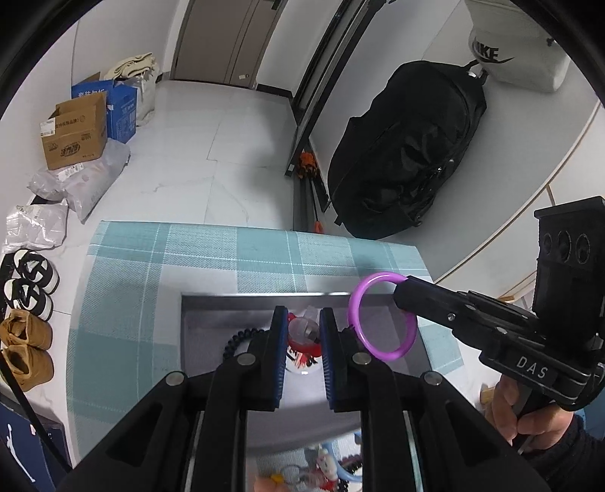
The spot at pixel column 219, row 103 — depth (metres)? In this image, the depth of the spot at pixel column 219, row 103 is roughly 1.369 m.
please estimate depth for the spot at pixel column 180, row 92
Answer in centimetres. Seen from the camera, the spot at pixel column 180, row 92 lies at a depth of 132.4 cm.
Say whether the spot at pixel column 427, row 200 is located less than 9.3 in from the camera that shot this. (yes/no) No.
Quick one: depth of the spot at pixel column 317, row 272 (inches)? Looking through the camera, the spot at pixel column 317, row 272 is about 10.0 in away.
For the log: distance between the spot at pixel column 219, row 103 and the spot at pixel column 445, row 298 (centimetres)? A string stretched from the spot at pixel column 219, row 103 to the spot at pixel column 445, row 298 would measure 184.4 cm.
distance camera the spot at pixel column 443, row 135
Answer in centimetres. Looking through the camera, the spot at pixel column 443, row 135 is about 30.3 cm away.
